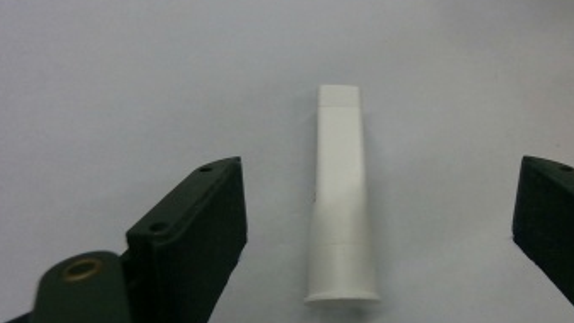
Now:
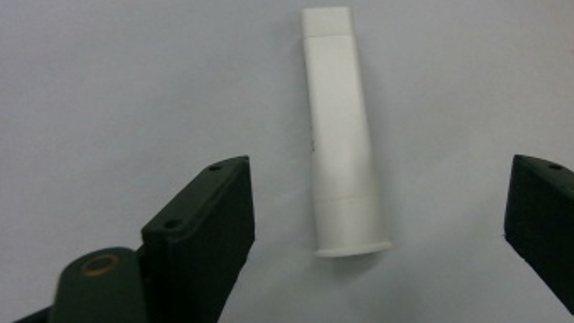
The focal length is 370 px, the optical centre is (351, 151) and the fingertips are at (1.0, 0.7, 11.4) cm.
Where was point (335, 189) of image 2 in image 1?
[330, 235]
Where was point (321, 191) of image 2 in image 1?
[317, 237]
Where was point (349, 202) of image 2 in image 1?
[342, 248]
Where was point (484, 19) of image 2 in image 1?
[479, 111]
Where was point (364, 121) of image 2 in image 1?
[363, 176]
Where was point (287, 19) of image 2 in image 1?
[306, 96]
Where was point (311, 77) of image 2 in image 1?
[320, 137]
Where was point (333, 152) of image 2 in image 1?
[332, 200]
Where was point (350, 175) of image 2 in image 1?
[346, 224]
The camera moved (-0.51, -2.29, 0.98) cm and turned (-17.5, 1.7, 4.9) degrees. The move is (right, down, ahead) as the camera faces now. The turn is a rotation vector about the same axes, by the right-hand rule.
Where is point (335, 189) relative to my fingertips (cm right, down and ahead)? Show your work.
Same point in image 1: (330, 235)
Lens distortion: small
Without the rotation = (330, 235) rotated by (17.5, -1.7, -4.9) degrees = (322, 123)
Shift in y = 123 - 189 = -66 px
Pixels from centre = 123 - 151 = -28 px
Depth = (focal length · move down - pixels from centre · move ahead) / shift = (370 · (-2.29) - (-28) · 0.98) / (-66) = (-847.3 - (-27.44)) / (-66) = -819.86 / (-66) = 12.4 cm
Right of the camera = (x - centre x) · depth / focal length = (335 - 351) · 12.4 / 370 = -0.5 cm
Down from the camera = (y - centre y) · depth / focal length = (189 - 151) · 12.4 / 370 = 1.3 cm
From the fingertips = (right, down, depth) - fingertips = (-0.5, 1.3, 12.4) - (1.0, 0.7, 11.4) = (-1.5, 0.6, 1.0) cm
Between the fingers? maybe
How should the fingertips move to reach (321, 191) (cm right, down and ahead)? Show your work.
Same point in image 1: (317, 237)
Lens distortion: small
Without the rotation = (317, 237) rotated by (17.5, -1.7, -4.9) degrees = (309, 126)
Shift in y = 126 - 191 = -65 px
Pixels from centre = 126 - 151 = -25 px
Depth = (focal length · move down - pixels from centre · move ahead) / shift = (370 · (-2.29) - (-25) · 0.98) / (-65) = (-847.3 - (-24.5)) / (-65) = -822.8 / (-65) = 12.7 cm
Right of the camera = (x - centre x) · depth / focal length = (321 - 351) · 12.7 / 370 = -1.0 cm
Down from the camera = (y - centre y) · depth / focal length = (191 - 151) · 12.7 / 370 = 1.4 cm
From the fingertips = (right, down, depth) - fingertips = (-1.0, 1.4, 12.7) - (1.0, 0.7, 11.4) = (-2.0, 0.7, 1.3) cm
Between the fingers? maybe
